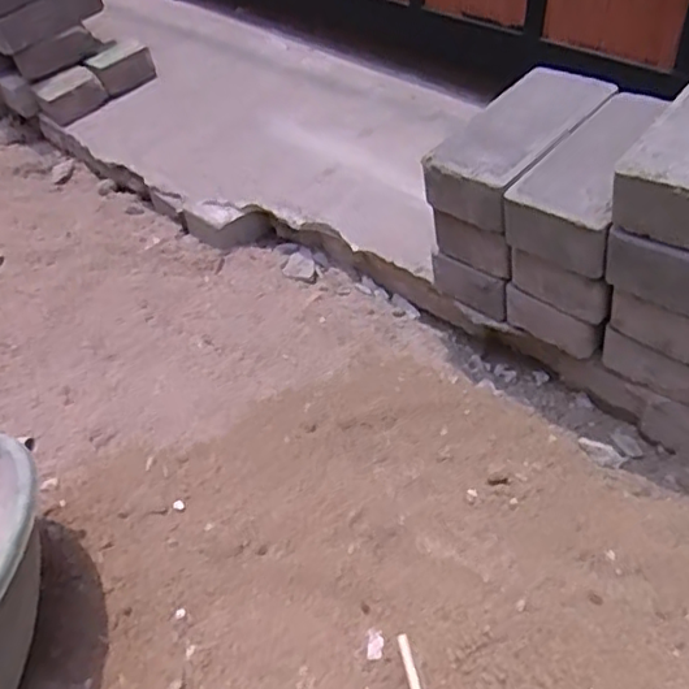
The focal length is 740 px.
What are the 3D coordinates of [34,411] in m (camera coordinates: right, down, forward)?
(-0.365, 0.079, 0.869)

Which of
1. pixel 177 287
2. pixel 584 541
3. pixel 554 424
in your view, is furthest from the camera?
pixel 177 287

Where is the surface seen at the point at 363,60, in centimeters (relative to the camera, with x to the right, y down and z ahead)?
(3.3, -50.2, 130.5)

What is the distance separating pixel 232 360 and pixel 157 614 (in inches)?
13.06

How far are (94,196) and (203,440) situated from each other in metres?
0.572

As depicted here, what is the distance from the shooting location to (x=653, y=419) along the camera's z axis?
74.5 centimetres

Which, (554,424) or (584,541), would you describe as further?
(554,424)

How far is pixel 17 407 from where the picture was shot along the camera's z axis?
0.871 m

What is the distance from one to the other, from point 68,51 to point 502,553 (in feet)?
3.617

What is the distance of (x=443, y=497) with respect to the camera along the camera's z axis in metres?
0.739

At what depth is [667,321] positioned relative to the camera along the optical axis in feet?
2.135

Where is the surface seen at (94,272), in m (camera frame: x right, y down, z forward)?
(-0.362, -0.104, 1.067)

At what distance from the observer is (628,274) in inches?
25.41

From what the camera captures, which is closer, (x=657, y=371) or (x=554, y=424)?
(x=657, y=371)

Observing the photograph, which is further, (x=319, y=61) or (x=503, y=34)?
(x=319, y=61)

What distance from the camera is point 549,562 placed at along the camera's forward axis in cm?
67.3

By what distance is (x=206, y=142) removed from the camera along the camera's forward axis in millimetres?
1155

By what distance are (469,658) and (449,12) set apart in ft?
2.933

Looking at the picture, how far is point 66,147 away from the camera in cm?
129.5

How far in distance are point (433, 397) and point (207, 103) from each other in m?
0.698

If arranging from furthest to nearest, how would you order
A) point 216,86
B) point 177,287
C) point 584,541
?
point 216,86
point 177,287
point 584,541

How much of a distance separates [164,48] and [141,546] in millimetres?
948

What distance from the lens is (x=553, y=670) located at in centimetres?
60.4
